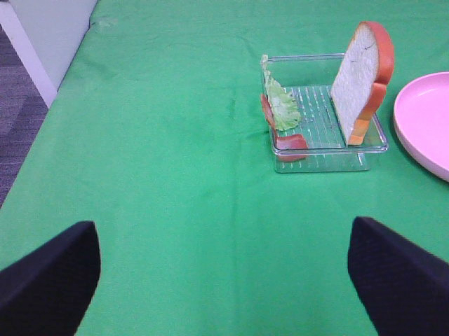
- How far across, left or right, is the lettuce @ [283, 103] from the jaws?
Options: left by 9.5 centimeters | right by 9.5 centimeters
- right by 9.5 centimeters
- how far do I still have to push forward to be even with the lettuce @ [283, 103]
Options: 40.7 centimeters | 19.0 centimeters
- 40.7 centimeters
